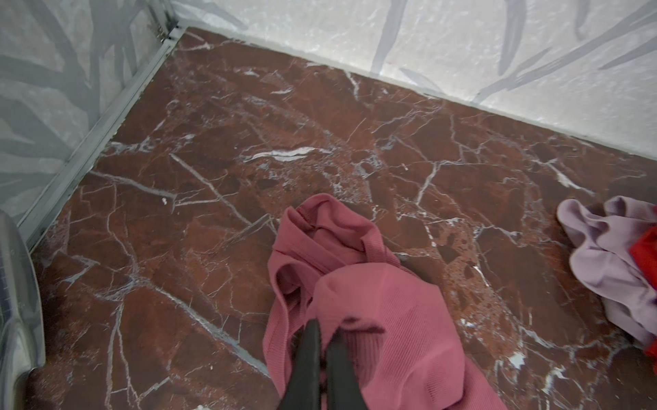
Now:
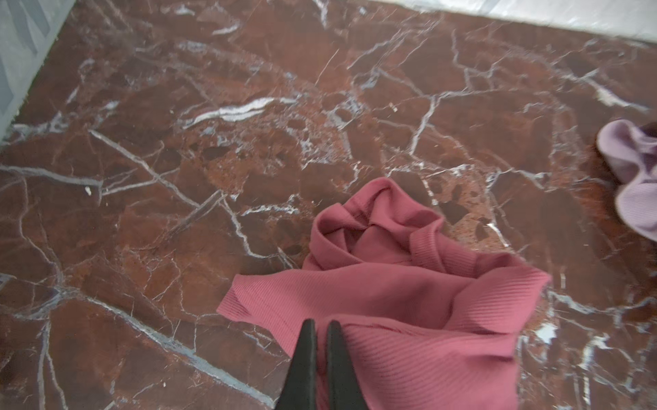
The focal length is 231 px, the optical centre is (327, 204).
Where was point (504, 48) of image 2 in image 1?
[489, 133]
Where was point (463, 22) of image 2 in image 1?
[459, 109]
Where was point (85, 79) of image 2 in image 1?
[170, 114]
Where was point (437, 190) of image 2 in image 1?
[435, 235]
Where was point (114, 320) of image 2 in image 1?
[175, 309]
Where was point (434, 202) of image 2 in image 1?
[433, 244]
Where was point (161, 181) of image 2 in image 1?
[223, 201]
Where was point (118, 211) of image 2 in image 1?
[186, 220]
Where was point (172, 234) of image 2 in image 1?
[228, 244]
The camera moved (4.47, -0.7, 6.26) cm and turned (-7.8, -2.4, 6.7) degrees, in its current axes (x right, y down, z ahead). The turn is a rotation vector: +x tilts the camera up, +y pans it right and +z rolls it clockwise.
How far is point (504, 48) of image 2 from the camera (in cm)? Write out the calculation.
In image 1: (489, 133)
Lens distortion: small, but non-square pixels can throw off triangulation
Depth ≈ 30.3 cm
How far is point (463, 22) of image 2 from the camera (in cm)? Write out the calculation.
In image 1: (459, 109)
Lens distortion: small, but non-square pixels can throw off triangulation
Depth ≈ 31.1 cm
